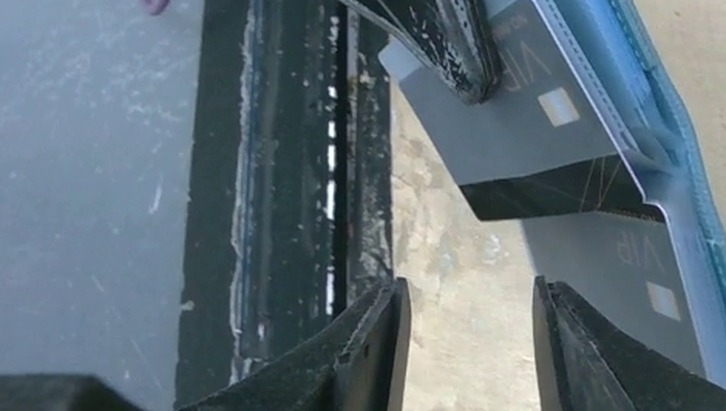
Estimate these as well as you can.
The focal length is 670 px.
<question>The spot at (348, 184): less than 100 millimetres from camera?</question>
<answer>No.</answer>
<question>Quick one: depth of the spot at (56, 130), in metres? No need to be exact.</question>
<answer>0.54 metres.</answer>
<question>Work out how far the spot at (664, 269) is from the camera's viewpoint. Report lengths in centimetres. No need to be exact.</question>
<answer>15 centimetres.</answer>
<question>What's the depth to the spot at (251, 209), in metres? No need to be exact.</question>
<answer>0.38 metres.</answer>
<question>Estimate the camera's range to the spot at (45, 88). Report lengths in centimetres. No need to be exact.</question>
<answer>57 centimetres.</answer>
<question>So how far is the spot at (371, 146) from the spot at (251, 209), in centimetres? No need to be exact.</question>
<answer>8 centimetres.</answer>
